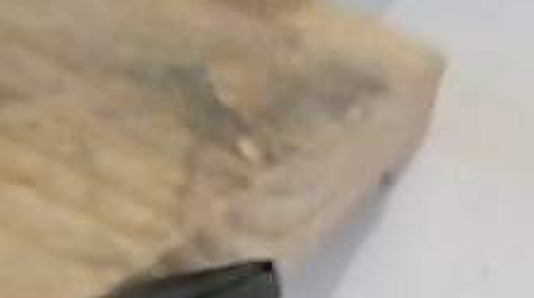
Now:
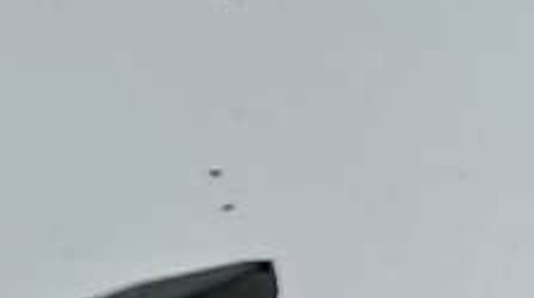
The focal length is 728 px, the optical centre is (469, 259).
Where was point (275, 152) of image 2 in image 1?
out of view
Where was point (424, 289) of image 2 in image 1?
out of view
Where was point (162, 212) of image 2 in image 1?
out of view
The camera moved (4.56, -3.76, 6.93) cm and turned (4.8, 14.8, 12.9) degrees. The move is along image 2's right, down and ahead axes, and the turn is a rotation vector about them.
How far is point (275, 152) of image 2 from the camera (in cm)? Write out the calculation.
In image 1: out of view, so can't triangulate
Depth: about 14.4 cm
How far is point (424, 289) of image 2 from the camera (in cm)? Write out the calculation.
In image 1: out of view, so can't triangulate
Depth: about 12.5 cm
